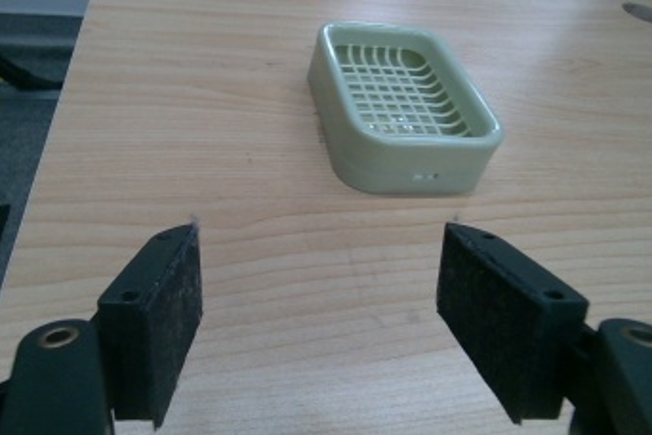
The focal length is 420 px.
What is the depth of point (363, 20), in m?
0.344
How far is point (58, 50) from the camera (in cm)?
160.0
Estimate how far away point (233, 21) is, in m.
0.317
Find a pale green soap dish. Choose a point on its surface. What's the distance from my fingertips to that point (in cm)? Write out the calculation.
Where the fingertips would meet: pixel (313, 256), depth: about 11.4 cm
Pale green soap dish: pixel (403, 103), depth: about 24.6 cm
Ahead = object depth - fingertip depth = 24.6 - 11.4 = 13.2 cm
Right of the fingertips: about 6.5 cm
Down from the fingertips: about -8.2 cm
Distance = sqrt(ahead^2 + right^2 + down^2) = sqrt(13.2^2 + 6.5^2 + (-8.2)^2) = 16.8 cm
